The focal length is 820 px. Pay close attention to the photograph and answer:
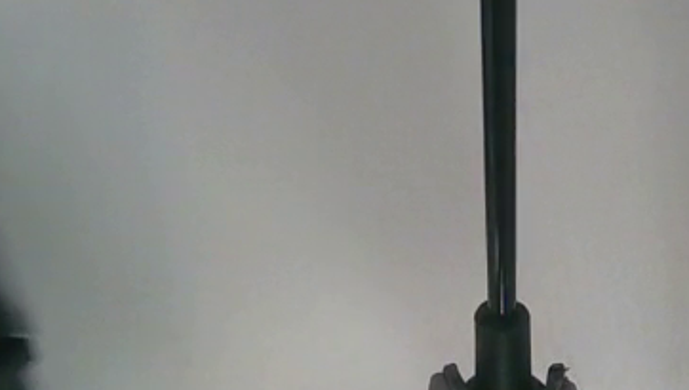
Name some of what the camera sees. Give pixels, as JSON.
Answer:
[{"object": "screwdriver", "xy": [497, 84]}]

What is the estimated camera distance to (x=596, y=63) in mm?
253

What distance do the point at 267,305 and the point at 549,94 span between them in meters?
0.131

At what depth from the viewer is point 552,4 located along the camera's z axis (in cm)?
25.0

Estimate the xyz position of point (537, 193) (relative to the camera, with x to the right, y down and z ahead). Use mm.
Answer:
(65, -1, 275)

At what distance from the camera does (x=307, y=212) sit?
297 mm

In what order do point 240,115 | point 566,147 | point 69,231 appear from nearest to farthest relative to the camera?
point 566,147 < point 240,115 < point 69,231

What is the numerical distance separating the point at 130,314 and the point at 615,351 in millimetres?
184

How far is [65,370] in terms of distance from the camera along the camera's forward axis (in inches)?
13.68

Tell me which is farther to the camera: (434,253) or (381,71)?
(434,253)

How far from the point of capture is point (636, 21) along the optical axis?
0.806 feet

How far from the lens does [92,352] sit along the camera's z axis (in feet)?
1.120

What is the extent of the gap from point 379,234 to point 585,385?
3.87 inches

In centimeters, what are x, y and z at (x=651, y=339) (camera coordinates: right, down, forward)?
(11.3, 5.3, 28.7)

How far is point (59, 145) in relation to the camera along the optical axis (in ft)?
1.002

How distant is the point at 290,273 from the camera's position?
0.309 metres

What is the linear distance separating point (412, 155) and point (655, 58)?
8.5cm
